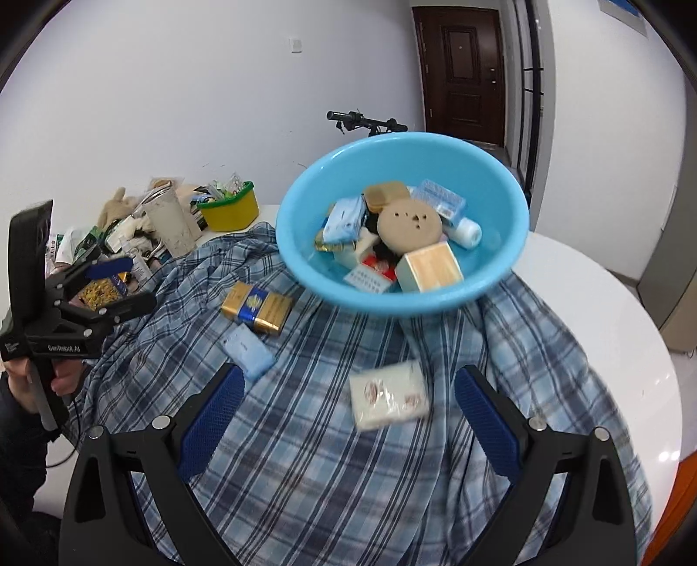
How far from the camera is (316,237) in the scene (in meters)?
0.36

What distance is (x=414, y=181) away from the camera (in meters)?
0.39

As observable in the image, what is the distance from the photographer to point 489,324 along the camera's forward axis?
0.27 m

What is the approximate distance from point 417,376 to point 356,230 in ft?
0.60

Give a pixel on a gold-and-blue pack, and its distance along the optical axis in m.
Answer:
(257, 306), 0.341 m

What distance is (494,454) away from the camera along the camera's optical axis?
0.07m

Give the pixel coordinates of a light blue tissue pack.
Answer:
[249, 351]

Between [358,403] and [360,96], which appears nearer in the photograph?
[358,403]

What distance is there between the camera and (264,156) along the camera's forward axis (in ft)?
3.38

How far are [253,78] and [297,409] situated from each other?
119.8cm

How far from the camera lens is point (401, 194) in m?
0.34

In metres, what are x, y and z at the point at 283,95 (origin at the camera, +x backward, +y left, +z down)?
(-0.989, 0.301, -0.926)

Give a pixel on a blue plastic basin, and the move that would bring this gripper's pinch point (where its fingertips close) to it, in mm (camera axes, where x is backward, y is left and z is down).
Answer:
(305, 209), offset (-227, 59, -150)

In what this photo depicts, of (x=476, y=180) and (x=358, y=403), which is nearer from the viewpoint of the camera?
(x=358, y=403)

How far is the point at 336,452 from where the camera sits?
0.753 ft

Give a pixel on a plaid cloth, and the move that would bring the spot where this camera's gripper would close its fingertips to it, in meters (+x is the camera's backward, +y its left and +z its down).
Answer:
[305,479], offset (-0.082, 0.042, 0.147)

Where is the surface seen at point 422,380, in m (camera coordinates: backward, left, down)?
(-0.251, -0.076, 0.089)

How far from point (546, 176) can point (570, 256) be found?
3.678 ft

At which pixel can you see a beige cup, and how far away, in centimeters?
(172, 227), 48.0 centimeters

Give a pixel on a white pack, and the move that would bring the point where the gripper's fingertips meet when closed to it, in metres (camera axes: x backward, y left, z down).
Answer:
(389, 394), offset (-0.116, -0.040, 0.064)

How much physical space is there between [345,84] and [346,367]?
1823 millimetres

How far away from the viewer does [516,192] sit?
253 millimetres

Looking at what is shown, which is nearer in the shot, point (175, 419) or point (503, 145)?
point (175, 419)
